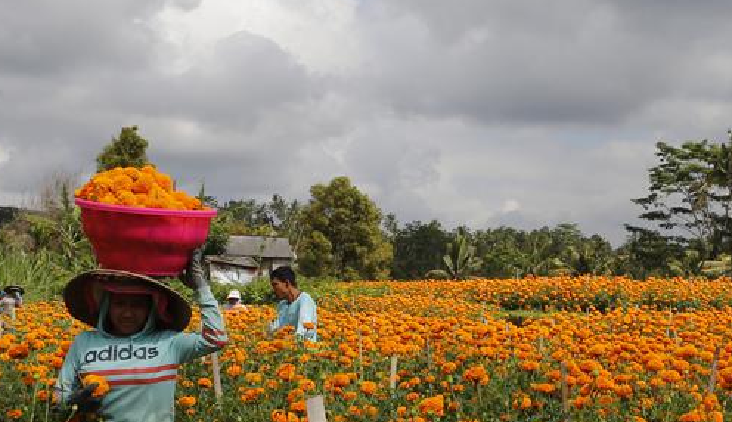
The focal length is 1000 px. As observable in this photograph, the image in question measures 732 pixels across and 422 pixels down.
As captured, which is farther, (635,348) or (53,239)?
(53,239)

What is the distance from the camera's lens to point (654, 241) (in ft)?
169

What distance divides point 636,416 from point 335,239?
156 feet

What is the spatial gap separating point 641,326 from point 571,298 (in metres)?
12.5

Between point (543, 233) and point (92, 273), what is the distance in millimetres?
62915

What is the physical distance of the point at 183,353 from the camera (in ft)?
14.9

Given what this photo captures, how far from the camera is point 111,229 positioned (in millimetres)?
4264

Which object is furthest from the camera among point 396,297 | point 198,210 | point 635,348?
point 396,297

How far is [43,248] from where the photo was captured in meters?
28.2

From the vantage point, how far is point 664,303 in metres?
18.7

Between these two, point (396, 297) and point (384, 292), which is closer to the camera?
point (396, 297)

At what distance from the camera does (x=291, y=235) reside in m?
59.3

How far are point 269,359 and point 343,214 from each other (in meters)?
45.3

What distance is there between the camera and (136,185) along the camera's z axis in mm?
4454

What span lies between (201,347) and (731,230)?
48369 mm

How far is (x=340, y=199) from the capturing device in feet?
169

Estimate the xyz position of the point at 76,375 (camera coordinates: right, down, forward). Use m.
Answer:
(-1.18, 0.70, 4.42)

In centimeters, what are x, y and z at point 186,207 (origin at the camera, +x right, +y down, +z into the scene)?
(-72, 0, 438)

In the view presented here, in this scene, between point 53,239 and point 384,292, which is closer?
point 384,292

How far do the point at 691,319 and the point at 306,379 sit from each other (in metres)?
5.00

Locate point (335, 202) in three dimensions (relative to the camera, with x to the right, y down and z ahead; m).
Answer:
(-1.37, -0.34, 51.48)

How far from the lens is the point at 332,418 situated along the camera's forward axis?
4.14m

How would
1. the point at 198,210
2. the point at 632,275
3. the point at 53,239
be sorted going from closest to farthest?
the point at 198,210 → the point at 53,239 → the point at 632,275
